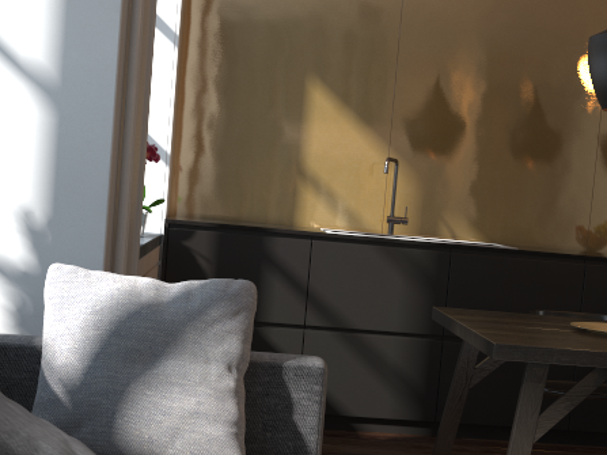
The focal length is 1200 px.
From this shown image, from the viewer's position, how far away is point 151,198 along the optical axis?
18.1ft

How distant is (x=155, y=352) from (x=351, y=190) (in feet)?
11.4

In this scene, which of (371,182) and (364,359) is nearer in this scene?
(364,359)

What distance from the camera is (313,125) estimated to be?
6.03 m

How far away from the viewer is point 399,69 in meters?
6.05

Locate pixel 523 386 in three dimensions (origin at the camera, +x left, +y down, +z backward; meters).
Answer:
(-0.63, 0.45, -3.39)

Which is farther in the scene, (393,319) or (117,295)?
(393,319)

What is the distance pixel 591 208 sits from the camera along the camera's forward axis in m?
6.13

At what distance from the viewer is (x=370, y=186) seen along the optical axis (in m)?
6.06

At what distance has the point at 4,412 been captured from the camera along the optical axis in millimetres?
2155

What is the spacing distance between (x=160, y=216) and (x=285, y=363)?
9.20 feet

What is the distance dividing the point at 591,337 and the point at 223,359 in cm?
150

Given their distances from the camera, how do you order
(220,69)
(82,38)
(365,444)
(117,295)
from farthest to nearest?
1. (220,69)
2. (365,444)
3. (82,38)
4. (117,295)

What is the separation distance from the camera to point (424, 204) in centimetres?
607

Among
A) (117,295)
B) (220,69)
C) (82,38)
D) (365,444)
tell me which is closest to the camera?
(117,295)

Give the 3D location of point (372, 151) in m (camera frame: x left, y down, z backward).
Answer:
(-0.35, -0.38, -6.05)

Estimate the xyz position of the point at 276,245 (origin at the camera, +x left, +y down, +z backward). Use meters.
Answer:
(0.12, 0.08, -5.34)

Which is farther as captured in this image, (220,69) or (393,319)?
(220,69)

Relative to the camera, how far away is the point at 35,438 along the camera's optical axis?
2.12 metres

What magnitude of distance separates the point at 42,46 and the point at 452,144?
3250 millimetres

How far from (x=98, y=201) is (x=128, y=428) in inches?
31.2

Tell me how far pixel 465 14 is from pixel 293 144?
108 centimetres

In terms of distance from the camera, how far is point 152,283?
9.09 ft
